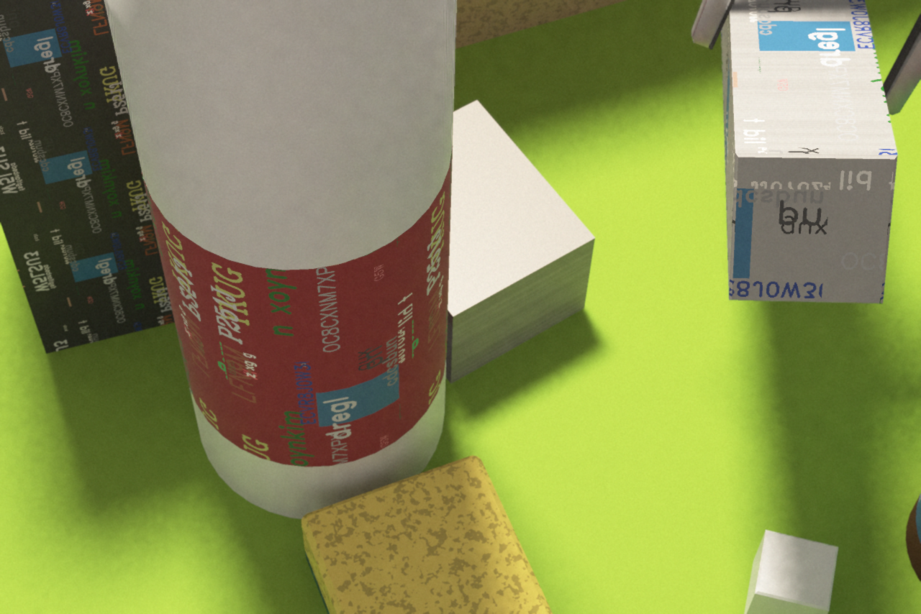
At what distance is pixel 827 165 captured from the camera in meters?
0.45

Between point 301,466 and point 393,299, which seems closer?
point 393,299

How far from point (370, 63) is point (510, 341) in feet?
0.78

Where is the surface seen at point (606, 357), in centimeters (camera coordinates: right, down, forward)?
(5.4, 1.9, 63.3)

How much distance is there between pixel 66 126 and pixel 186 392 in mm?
128

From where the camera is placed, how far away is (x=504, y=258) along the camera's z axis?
0.60 m

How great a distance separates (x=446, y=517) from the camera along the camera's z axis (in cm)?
56.4

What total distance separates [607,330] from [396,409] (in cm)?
11.9

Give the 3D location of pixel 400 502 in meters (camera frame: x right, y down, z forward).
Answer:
(-0.020, 0.064, 0.566)

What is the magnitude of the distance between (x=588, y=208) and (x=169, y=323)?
166 mm

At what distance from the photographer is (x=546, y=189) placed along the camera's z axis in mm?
617

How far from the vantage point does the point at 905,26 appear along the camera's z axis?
72.3 cm

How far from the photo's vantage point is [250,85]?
15.76 inches

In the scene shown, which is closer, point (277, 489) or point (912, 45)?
point (912, 45)

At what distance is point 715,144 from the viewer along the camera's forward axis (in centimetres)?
68.7

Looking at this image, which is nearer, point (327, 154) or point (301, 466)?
point (327, 154)

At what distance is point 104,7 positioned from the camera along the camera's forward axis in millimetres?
493

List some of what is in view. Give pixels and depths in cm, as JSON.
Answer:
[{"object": "box", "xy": [805, 153], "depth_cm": 45.3}]
